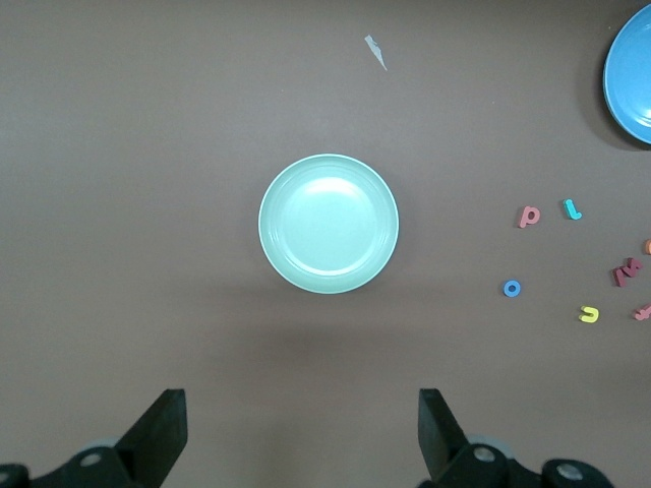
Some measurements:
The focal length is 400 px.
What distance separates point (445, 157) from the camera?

It's roughly 57 centimetres from the lens.

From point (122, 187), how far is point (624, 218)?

About 74 centimetres, straight-line.

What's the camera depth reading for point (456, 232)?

Approximately 58 centimetres.

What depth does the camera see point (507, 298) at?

The depth is 59 centimetres.

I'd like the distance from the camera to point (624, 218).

Depth: 58 centimetres.

